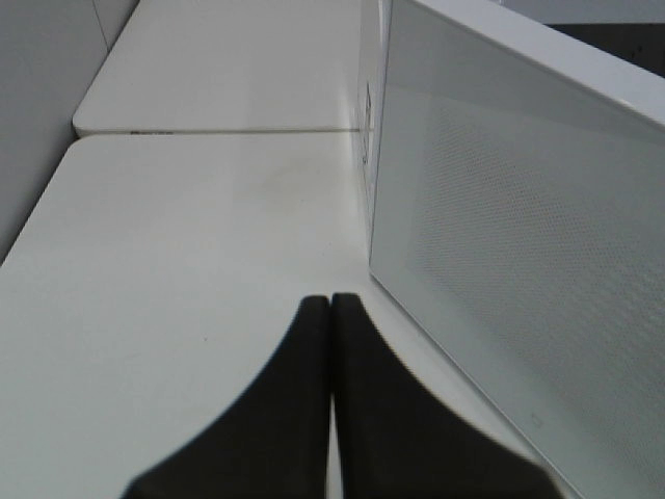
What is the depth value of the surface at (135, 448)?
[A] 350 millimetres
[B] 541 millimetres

A

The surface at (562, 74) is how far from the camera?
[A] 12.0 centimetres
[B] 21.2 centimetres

B

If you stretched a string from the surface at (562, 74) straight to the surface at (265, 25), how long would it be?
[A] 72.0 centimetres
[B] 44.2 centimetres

A

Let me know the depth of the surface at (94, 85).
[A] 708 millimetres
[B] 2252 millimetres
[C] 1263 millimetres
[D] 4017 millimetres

A

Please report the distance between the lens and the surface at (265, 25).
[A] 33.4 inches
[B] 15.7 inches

A

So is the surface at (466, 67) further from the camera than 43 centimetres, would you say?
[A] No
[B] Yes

A

